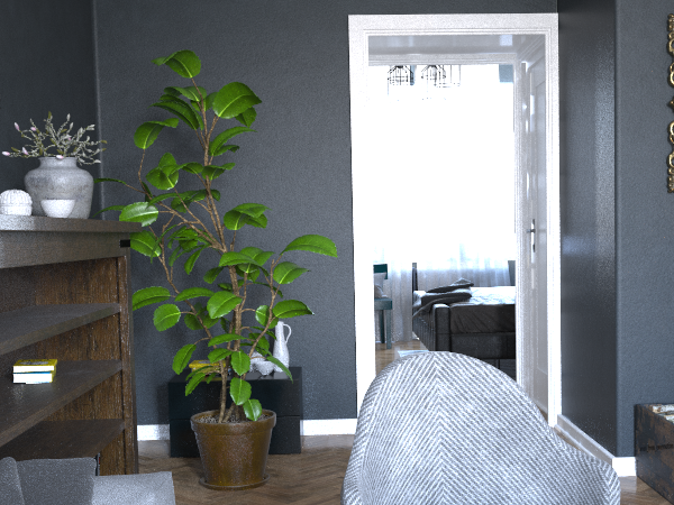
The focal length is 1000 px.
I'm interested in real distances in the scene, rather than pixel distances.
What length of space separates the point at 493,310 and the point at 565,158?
225 centimetres

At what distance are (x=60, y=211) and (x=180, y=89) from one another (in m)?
1.30

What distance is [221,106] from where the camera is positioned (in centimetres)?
433

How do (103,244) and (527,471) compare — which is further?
(103,244)

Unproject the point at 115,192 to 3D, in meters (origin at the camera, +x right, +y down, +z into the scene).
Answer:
(-1.19, -0.32, 5.47)

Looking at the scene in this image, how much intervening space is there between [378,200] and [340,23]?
182 inches

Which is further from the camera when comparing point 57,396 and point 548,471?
point 57,396

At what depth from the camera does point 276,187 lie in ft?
18.0

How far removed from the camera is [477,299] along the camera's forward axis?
7.57m

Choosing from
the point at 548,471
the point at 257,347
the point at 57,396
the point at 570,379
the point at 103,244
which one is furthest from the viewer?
the point at 570,379

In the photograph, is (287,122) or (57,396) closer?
(57,396)

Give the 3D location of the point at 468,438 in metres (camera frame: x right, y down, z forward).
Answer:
(0.32, 0.45, 2.39)

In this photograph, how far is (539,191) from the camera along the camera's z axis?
612 centimetres

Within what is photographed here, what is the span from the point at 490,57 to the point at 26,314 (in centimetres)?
379

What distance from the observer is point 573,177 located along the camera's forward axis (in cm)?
512

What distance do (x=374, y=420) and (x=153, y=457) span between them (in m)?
3.02

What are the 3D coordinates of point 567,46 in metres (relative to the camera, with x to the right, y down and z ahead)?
(1.21, -1.07, 5.21)

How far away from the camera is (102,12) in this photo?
546cm

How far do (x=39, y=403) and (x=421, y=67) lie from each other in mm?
7544

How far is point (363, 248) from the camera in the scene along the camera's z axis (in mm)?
5451

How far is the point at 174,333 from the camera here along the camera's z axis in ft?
18.0

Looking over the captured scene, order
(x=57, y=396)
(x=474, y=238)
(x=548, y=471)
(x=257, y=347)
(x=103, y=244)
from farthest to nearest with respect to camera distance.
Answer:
(x=474, y=238)
(x=257, y=347)
(x=103, y=244)
(x=57, y=396)
(x=548, y=471)

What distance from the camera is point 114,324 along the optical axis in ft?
13.4
